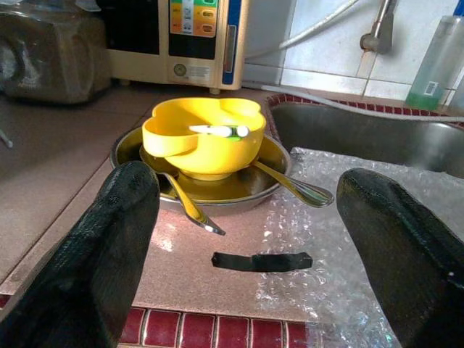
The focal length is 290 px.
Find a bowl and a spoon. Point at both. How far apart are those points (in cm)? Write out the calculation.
Bowl: at (204, 156), depth ≈ 23.4 cm
Spoon: at (193, 209), depth ≈ 18.9 cm
Difference across the image ≈ 3.7 cm
Depth difference = 23.4 - 18.9 = 4.5 cm
Straight-line distance = sqrt(difference across the image^2 + depth difference^2) = sqrt(3.7^2 + 4.5^2) = 5.8 cm
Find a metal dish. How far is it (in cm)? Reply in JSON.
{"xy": [245, 190], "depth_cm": 25.3}
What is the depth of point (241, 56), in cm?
44.9
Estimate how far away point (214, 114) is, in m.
0.312
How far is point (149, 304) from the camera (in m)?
0.166
